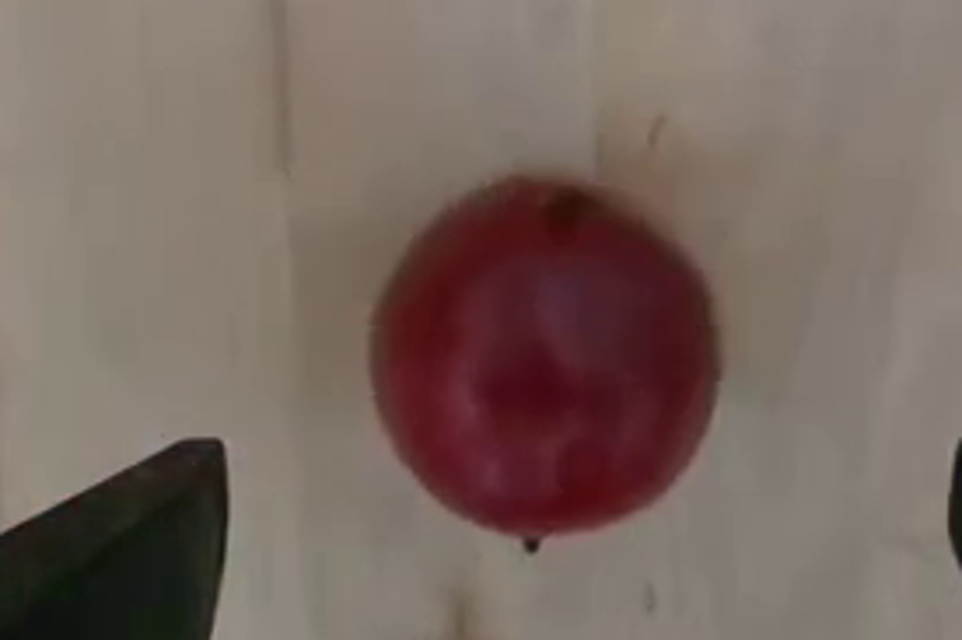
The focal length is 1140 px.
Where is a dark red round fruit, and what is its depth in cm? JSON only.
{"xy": [543, 403], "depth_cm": 14.4}
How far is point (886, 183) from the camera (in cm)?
17.9
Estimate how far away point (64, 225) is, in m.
0.175
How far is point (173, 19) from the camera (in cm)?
17.0
